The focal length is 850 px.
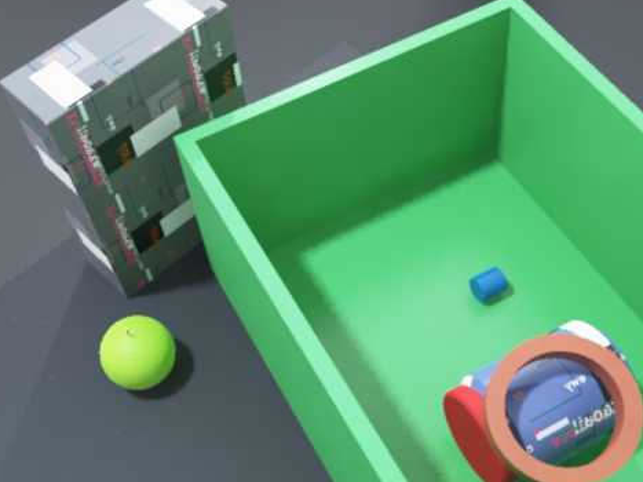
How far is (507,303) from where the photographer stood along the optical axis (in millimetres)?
724

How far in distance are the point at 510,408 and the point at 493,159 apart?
31.1 cm

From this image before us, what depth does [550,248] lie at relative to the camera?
0.755m

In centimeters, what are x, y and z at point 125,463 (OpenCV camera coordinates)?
(-15.3, 17.4, 66.1)

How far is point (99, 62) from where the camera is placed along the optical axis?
608mm

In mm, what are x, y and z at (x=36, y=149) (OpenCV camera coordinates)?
(-215, -69, 648)

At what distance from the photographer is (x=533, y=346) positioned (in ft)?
1.853

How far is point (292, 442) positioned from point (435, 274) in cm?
19.6

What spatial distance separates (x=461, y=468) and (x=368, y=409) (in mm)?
86

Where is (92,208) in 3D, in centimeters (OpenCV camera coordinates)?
(-17.5, -2.5, 65.4)

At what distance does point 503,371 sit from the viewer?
56.1cm

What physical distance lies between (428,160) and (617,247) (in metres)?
0.188

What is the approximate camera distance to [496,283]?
0.712 meters

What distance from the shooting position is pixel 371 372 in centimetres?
69.2

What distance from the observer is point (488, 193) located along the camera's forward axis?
795mm

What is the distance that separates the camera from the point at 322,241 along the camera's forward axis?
77.3 cm
